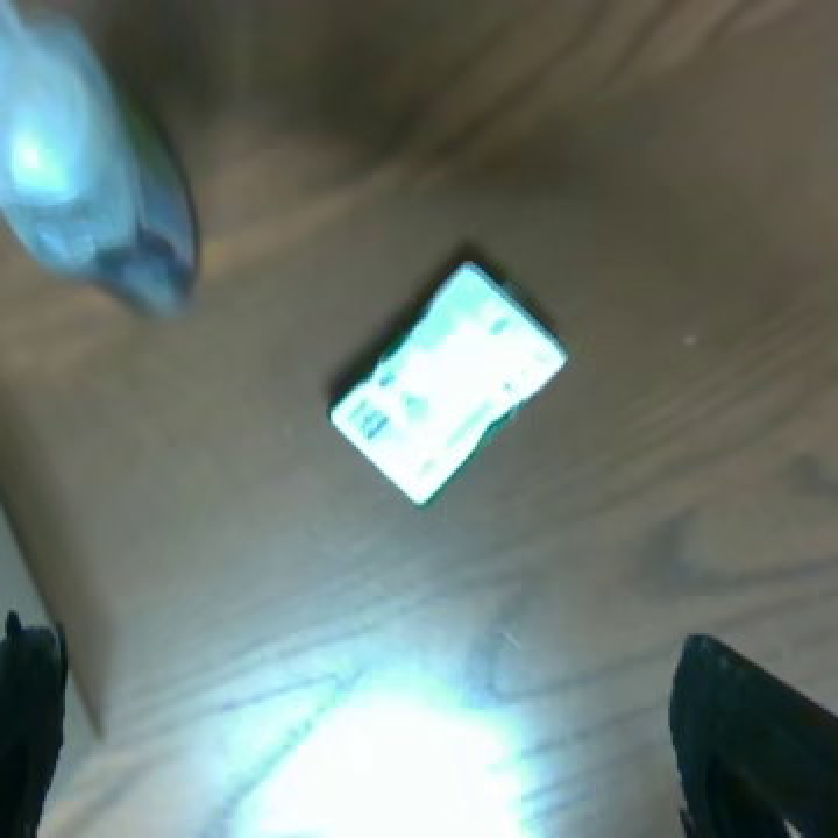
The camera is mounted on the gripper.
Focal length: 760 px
**Question:** Gripper needs to face the bottle near (54, 159). What's the shift across and up/down? Roughly is fine.
**Answer:** left: 0.09 m, then up: 0.05 m

**Question:** What's the approach-axis offset to the bottle near (54, 159) from the fingertips? Roughly is fine.
**Answer:** approx. 0.14 m

